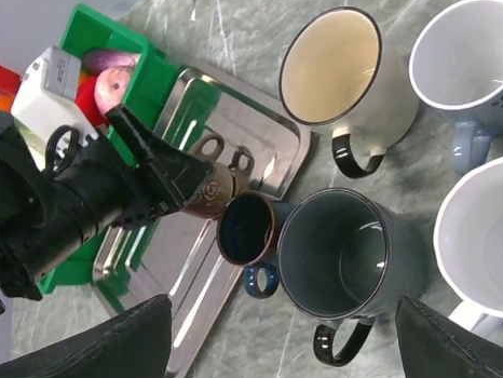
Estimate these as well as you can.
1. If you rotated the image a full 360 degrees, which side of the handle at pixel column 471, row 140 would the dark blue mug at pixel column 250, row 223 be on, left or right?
left
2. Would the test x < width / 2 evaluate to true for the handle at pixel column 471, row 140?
no
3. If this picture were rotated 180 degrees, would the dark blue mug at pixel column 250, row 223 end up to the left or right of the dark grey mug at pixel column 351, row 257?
right
